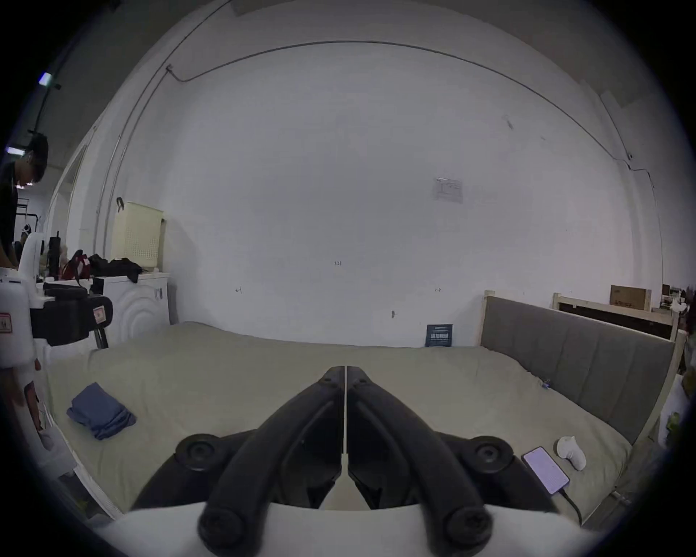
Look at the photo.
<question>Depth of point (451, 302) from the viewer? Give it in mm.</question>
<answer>~1163 mm</answer>
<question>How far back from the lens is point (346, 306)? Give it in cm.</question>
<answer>~118.4 cm</answer>
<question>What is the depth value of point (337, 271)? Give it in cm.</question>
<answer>~118.0 cm</answer>
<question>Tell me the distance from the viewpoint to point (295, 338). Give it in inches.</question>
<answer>~47.2 in</answer>
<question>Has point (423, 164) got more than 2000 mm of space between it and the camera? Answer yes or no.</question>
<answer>No</answer>
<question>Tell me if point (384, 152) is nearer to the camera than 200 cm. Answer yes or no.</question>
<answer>Yes</answer>
